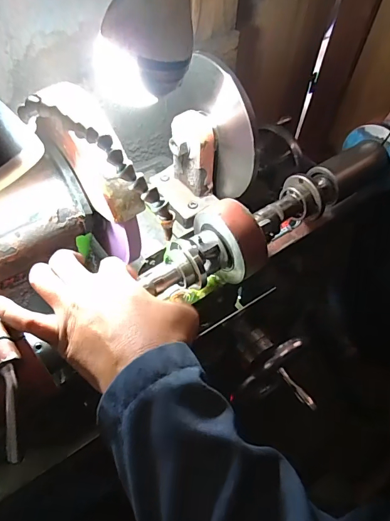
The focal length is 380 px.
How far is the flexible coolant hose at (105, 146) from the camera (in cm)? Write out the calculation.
Endpoints: (26, 97), (175, 220)
Real size ≈ 16.0 cm
Apparent size = √((175 - 26)² + (220 - 97)²) = 193 px
Distance from the camera = focal length · real size / apparent size = 380 · 16.0 / 193 = 31.5 cm
